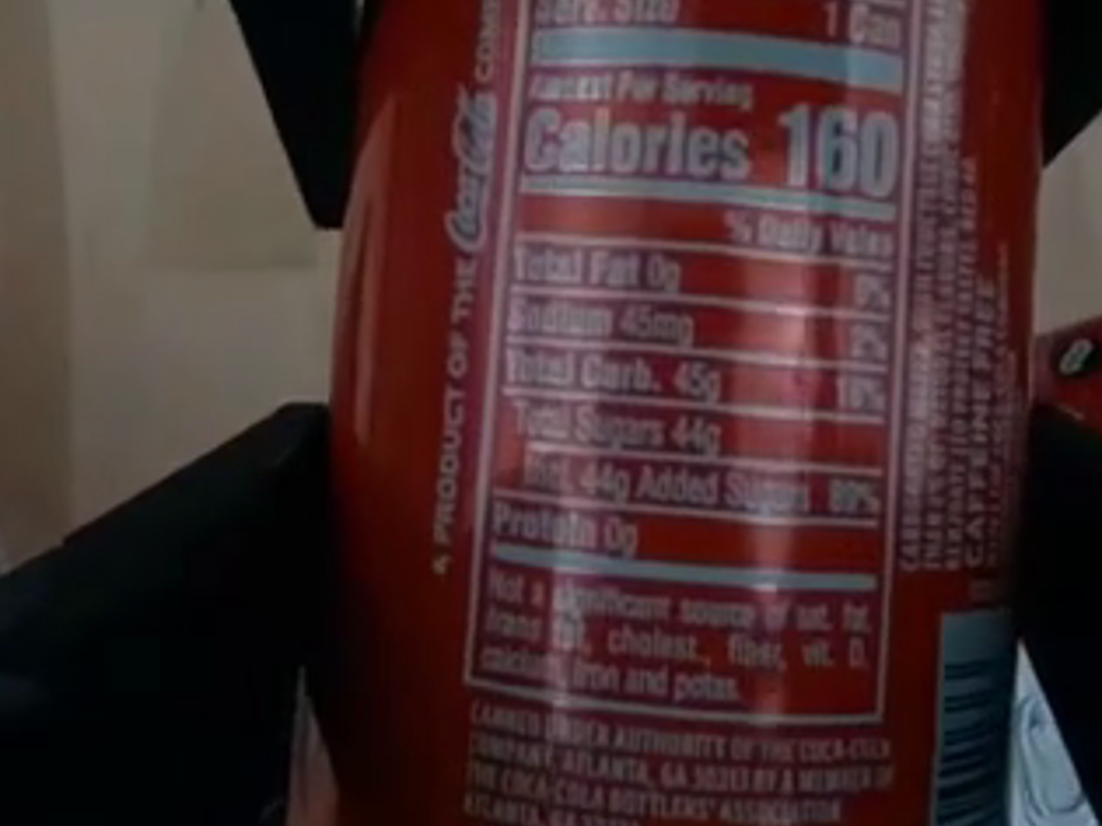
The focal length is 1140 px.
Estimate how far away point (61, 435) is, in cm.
29.3
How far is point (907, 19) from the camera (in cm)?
8.2
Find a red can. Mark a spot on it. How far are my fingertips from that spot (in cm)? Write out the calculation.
Where the fingertips would meet: pixel (665, 467), depth ≈ 11.0 cm
Red can: pixel (687, 264), depth ≈ 7.7 cm
Forward = object depth - fingertip depth = 7.7 - 11.0 = -3.3 cm
Right of the fingertips ≈ -0.2 cm
Down from the fingertips ≈ -1.9 cm
Distance = sqrt(forward^2 + right^2 + down^2) = sqrt((-3.3)^2 + (-0.2)^2 + (-1.9)^2) = 3.8 cm
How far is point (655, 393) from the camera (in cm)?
7.6
